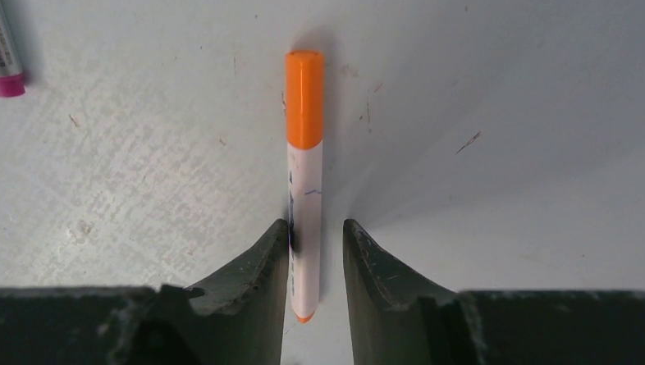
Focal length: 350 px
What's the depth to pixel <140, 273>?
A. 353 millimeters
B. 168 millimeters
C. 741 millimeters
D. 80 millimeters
B.
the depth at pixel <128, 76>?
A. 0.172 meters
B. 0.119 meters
B.
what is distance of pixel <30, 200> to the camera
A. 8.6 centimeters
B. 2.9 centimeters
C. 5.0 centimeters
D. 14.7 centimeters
D.
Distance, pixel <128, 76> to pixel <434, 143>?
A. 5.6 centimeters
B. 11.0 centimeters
B.
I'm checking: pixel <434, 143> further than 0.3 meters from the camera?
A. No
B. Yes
A.
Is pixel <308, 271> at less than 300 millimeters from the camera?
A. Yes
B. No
A.
